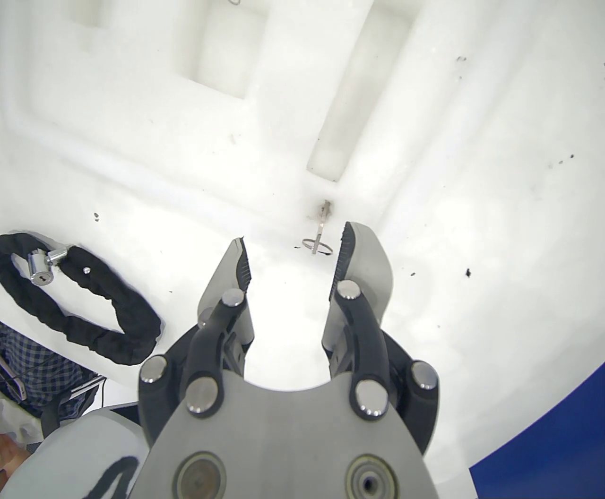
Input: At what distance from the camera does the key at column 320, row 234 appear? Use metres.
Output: Seen from the camera, the key at column 320, row 234 lies at a depth of 0.175 metres.
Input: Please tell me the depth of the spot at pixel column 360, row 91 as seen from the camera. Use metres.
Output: Along the camera's viewing axis, the spot at pixel column 360, row 91 is 0.124 metres out.
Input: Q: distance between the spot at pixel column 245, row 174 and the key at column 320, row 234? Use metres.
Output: The vector from the spot at pixel column 245, row 174 to the key at column 320, row 234 has a length of 0.070 metres.
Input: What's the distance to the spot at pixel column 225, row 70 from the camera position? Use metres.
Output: The camera sees the spot at pixel column 225, row 70 at a depth of 0.132 metres.
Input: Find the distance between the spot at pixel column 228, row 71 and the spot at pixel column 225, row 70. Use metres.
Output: The distance separating the spot at pixel column 228, row 71 and the spot at pixel column 225, row 70 is roughly 0.002 metres.
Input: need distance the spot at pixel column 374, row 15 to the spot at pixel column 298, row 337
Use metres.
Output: The spot at pixel column 374, row 15 and the spot at pixel column 298, row 337 are 0.264 metres apart.
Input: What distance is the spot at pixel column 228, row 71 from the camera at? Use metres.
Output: Along the camera's viewing axis, the spot at pixel column 228, row 71 is 0.132 metres out.
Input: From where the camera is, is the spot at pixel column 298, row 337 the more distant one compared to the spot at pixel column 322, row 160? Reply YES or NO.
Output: YES
